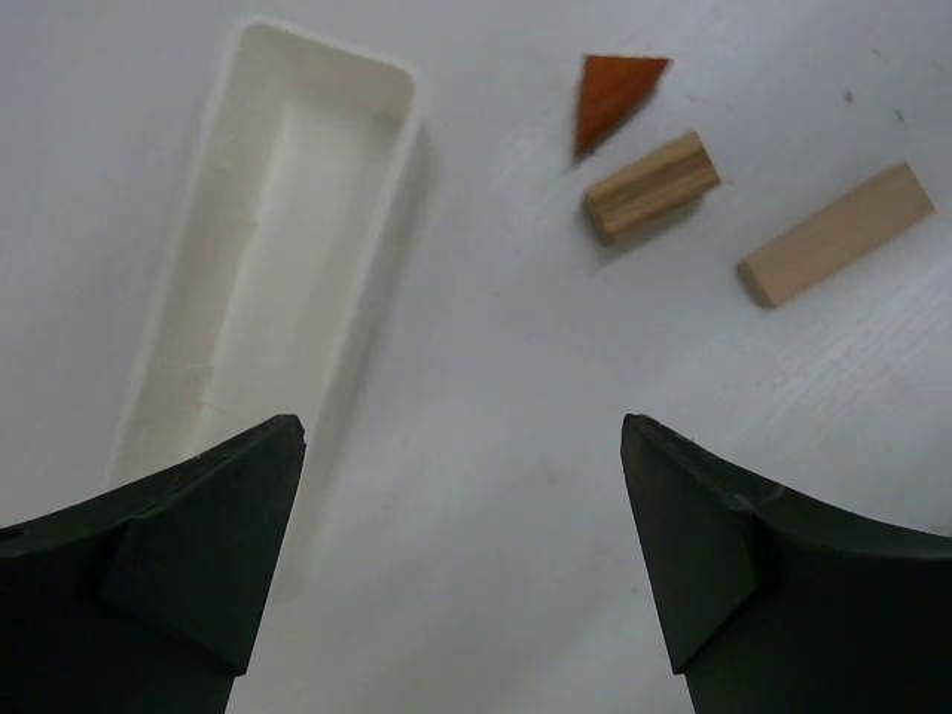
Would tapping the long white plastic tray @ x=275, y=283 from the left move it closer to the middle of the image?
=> Yes.
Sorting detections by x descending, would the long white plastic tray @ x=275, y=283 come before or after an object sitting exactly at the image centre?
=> After.
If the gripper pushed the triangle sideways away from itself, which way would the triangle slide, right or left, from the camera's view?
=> Right.
